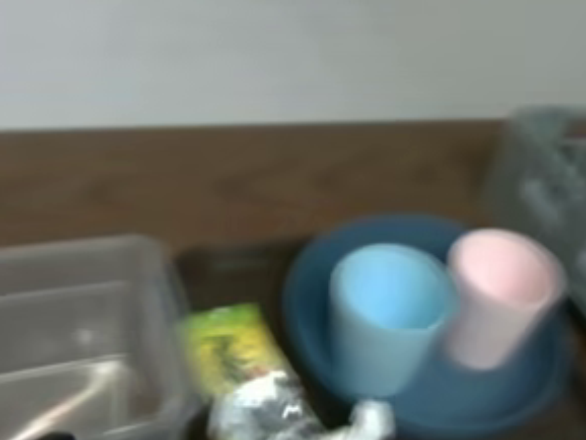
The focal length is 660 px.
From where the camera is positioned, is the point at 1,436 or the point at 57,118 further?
the point at 57,118

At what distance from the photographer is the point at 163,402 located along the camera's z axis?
399 mm

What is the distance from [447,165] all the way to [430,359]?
27.7cm

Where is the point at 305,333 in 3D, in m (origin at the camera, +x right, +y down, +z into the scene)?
(0.009, 0.076, 0.446)

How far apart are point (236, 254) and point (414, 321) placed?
6.48 inches

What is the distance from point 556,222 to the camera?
0.531 metres

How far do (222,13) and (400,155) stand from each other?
8.89 inches

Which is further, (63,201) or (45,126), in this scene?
(45,126)

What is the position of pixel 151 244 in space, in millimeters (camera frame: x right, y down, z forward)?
(-81, 15, 405)

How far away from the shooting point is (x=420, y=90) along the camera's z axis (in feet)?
2.373

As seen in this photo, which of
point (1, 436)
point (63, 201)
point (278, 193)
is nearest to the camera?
point (1, 436)

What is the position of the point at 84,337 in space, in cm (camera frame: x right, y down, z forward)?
(-12.7, 7.3, 43.1)

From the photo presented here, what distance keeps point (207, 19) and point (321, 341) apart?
0.316m

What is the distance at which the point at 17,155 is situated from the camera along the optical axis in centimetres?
61.3

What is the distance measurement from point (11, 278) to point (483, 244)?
0.301 meters

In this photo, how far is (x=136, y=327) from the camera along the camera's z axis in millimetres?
430

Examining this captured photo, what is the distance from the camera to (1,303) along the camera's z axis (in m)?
0.396

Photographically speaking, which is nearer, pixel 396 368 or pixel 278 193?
pixel 396 368

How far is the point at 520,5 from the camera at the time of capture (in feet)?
2.260

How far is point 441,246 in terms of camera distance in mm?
533

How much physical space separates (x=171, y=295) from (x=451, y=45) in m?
0.460

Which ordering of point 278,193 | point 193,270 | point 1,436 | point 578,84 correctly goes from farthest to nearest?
point 578,84 → point 278,193 → point 193,270 → point 1,436

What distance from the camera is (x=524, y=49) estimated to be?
2.384ft
